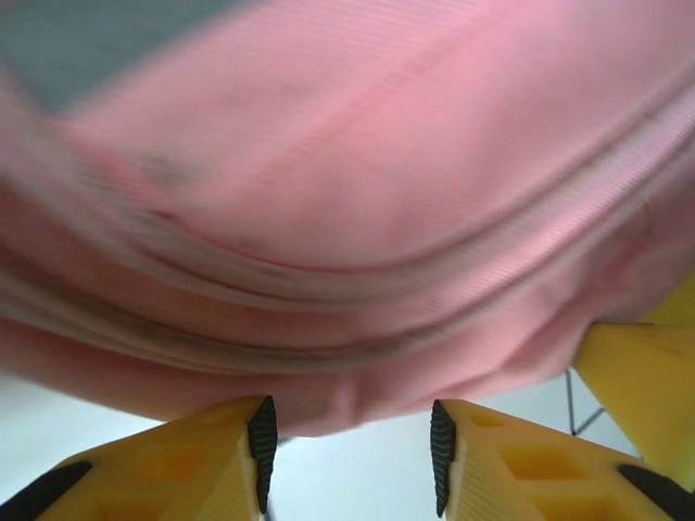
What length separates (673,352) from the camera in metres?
0.100

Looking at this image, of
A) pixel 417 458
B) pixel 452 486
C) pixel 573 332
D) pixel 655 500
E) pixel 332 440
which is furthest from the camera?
pixel 417 458

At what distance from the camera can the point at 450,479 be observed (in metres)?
0.081

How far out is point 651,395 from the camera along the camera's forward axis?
0.104 m

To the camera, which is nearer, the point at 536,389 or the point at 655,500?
the point at 655,500

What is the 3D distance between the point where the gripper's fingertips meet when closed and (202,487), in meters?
0.042

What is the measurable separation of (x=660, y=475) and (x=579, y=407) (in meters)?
0.248

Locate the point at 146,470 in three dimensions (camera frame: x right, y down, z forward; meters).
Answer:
(-0.031, 0.032, 0.066)

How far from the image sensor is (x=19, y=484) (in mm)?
108

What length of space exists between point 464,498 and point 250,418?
40mm

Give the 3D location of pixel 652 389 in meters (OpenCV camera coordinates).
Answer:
(0.075, 0.031, 0.104)

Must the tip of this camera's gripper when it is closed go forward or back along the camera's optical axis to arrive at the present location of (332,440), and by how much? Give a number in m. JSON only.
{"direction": "forward", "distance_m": 0.071}

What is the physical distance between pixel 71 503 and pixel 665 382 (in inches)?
4.75

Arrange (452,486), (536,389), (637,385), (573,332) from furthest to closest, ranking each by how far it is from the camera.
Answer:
(536,389) > (573,332) > (637,385) > (452,486)

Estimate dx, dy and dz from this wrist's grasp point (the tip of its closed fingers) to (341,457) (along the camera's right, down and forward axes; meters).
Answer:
(-0.003, 0.042, 0.074)

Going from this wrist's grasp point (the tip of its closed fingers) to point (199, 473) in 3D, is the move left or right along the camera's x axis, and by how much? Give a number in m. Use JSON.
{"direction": "left", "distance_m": 0.022}

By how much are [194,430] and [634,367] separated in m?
0.106

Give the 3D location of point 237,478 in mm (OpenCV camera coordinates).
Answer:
(-17, 34, 67)

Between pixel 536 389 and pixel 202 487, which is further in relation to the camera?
pixel 536 389

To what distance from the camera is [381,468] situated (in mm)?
180

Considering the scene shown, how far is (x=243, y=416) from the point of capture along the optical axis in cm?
8.0

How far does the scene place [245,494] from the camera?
7.2cm

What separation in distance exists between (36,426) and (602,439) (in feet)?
1.085

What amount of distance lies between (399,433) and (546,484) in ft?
0.432

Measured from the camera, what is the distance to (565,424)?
0.267 metres

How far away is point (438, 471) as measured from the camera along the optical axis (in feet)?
0.294

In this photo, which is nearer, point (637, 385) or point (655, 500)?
point (655, 500)
